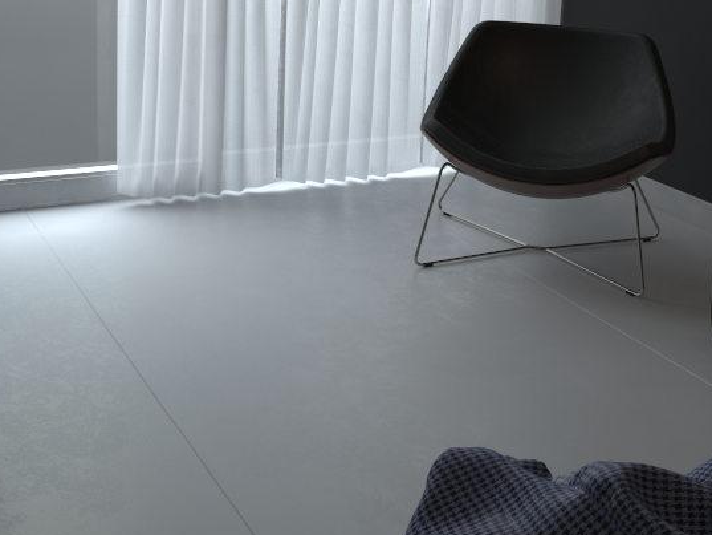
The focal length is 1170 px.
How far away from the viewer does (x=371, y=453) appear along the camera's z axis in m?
2.62

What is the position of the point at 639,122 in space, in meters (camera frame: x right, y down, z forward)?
(0.91, -0.46, 3.76)

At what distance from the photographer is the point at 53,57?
391 cm

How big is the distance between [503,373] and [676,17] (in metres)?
1.76

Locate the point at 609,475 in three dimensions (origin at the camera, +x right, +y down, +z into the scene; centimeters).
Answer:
(26, 21, 127)

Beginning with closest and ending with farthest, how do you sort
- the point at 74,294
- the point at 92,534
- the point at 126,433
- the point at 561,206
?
1. the point at 92,534
2. the point at 126,433
3. the point at 74,294
4. the point at 561,206

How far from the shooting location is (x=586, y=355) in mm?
3139

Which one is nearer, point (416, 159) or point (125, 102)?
point (125, 102)

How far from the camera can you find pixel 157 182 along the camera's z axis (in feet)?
13.6

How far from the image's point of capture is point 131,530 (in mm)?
2304

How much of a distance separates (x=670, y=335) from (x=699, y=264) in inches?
24.2

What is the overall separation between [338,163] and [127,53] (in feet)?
3.06

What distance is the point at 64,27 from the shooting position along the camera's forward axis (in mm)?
3892

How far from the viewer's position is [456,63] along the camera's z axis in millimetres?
3914

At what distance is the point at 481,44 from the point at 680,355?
1.33 meters

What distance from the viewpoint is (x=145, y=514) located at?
2.35 metres

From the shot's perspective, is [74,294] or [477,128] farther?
[477,128]

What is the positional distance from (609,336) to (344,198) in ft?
4.38

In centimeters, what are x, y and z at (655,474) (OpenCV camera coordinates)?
(31, 21, 128)

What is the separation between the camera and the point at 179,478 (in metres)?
2.48

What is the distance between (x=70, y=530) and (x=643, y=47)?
2.46m

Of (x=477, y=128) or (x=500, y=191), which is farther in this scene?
(x=500, y=191)

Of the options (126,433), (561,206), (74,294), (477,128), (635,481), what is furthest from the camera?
(561,206)
